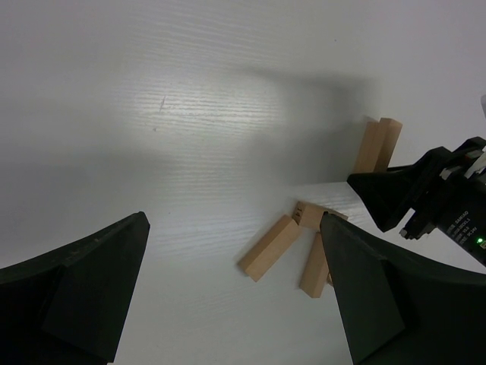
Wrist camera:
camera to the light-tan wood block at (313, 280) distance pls Approximately 35.6 cm
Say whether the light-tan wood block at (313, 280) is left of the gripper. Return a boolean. False
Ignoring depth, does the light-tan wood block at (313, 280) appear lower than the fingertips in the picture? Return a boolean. True
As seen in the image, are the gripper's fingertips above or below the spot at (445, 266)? Above
